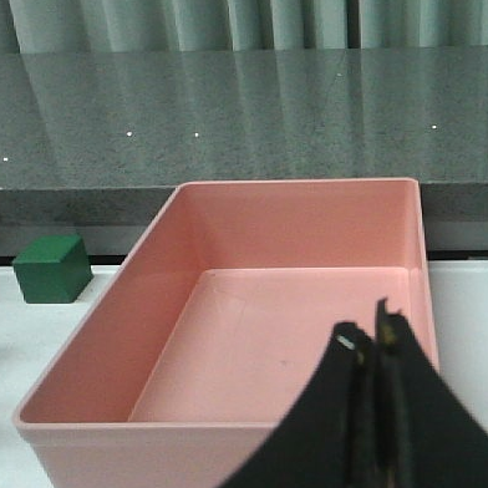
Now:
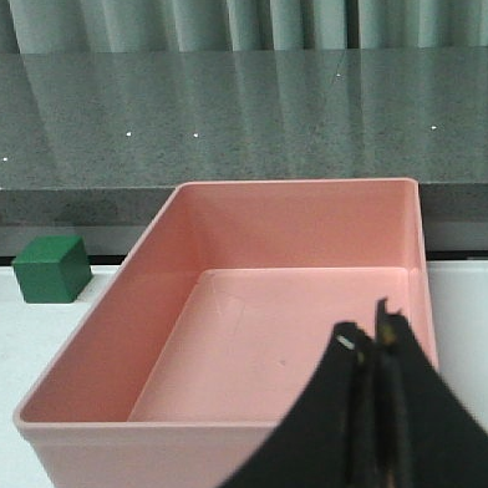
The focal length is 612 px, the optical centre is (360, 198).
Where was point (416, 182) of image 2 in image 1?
[417, 182]
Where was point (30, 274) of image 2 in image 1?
[30, 274]
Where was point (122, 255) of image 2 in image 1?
[123, 255]
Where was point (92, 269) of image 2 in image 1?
[93, 269]
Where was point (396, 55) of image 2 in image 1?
[397, 54]
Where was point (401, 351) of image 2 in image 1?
on the gripper
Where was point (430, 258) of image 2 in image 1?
[430, 258]
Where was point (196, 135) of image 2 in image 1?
[196, 134]
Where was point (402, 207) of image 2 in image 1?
[403, 207]
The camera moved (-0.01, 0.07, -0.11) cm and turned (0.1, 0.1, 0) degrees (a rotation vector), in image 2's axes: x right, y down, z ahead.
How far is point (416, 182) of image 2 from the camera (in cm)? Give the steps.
Match in image 1: (417, 182)
Lens distortion: small
With the camera's turn undone = (417, 182) rotated by (-0.1, -0.1, 0) degrees = (416, 183)
Disparity in y = 183 - 182 = 1 px, too small to triangulate
Depth by eye ≈ 60.3 cm
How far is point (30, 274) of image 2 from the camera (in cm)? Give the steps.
Match in image 1: (30, 274)
Lens distortion: small
With the camera's turn undone = (30, 274) rotated by (-0.1, -0.1, 0) degrees = (29, 275)
Disparity in x = 29 - 30 = -1 px, too small to triangulate
Depth by eye ≈ 60.3 cm
